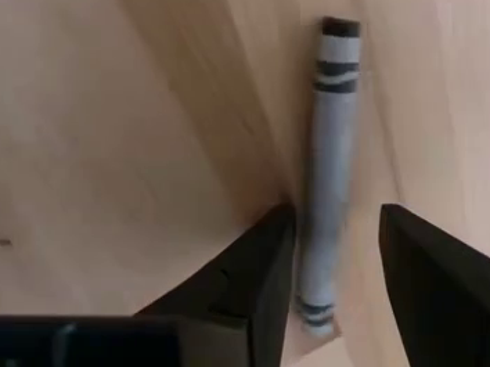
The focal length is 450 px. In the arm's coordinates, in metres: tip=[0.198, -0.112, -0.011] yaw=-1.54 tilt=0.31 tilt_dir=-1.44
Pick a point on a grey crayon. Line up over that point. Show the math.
Grey crayon: at (328, 155)
Where the gripper would land: (342, 220)
Gap right in the picture ≈ -0.005 m
Gap up in the picture ≈ 0.018 m
Picture right, in the arm's axes = (cos(yaw), sin(yaw)) = (cos(-1.54), sin(-1.54)) = (0.031, -1.000)
Picture up, in the arm's axes = (-sin(yaw), cos(yaw)) = (1.000, 0.031)
Move = gap right · picture right + gap up · picture up = -0.005 · (0.031, -1.000) + 0.018 · (1.000, 0.031) = (0.018, 0.006) m
New position = tip + move = (0.198, -0.112) + (0.018, 0.006) = (0.216, -0.106) m
Distance to move = √(0.018² + 0.006²) = 0.019 m
Lined up before the move (within 0.02 m)? 0.019 < 0.02, so yes
